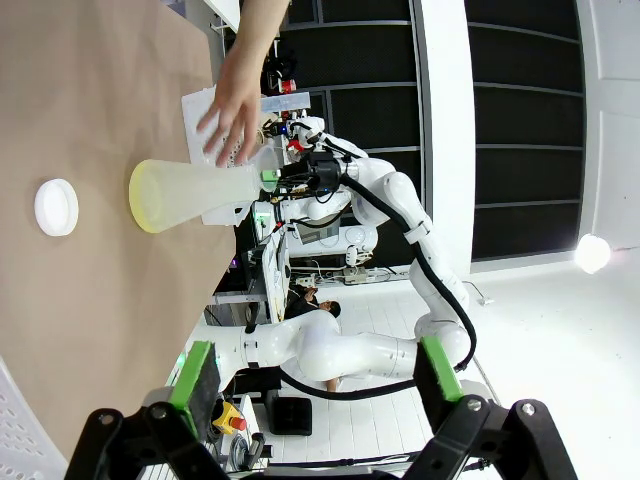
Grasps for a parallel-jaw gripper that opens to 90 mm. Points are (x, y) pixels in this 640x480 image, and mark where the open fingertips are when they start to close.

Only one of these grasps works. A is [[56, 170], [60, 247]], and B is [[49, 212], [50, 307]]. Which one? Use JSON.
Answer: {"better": "A", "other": "finger_hits_object"}

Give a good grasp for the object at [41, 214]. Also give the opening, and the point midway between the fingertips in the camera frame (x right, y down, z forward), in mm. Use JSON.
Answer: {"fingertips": [[50, 169], [61, 247]], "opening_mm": 74, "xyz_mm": [-245, -35, 272]}

